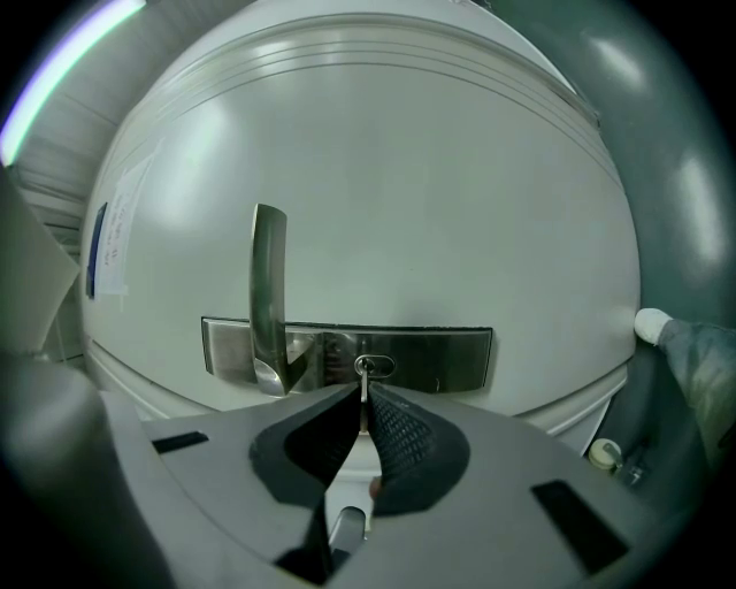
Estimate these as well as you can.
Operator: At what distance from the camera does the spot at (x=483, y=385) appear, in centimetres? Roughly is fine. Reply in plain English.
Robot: Seen from the camera, the spot at (x=483, y=385) lies at a depth of 16 cm.
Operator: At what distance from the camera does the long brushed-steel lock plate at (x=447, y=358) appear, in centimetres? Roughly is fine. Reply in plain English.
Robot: Seen from the camera, the long brushed-steel lock plate at (x=447, y=358) lies at a depth of 16 cm.
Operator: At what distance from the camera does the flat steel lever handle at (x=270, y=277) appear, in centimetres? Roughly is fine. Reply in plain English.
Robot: Seen from the camera, the flat steel lever handle at (x=270, y=277) lies at a depth of 10 cm.
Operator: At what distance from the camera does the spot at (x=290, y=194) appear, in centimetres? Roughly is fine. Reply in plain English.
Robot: Seen from the camera, the spot at (x=290, y=194) lies at a depth of 16 cm.
